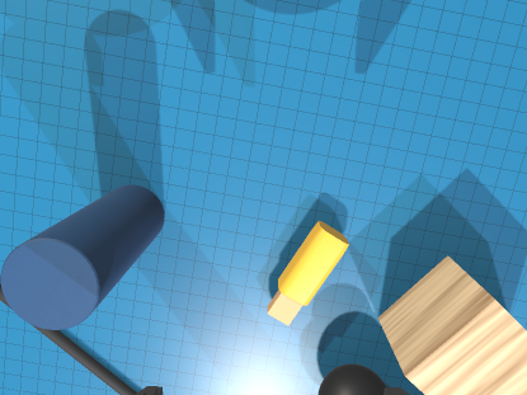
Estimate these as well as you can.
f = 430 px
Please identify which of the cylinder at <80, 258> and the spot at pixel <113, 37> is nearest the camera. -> The cylinder at <80, 258>.
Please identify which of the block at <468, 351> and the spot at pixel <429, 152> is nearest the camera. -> The block at <468, 351>.
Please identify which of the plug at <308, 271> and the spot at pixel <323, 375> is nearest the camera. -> The plug at <308, 271>.
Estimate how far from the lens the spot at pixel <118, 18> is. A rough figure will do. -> 21 centimetres.
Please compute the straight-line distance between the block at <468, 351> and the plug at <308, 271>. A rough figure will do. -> 8 centimetres.
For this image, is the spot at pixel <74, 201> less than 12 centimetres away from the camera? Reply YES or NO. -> NO.
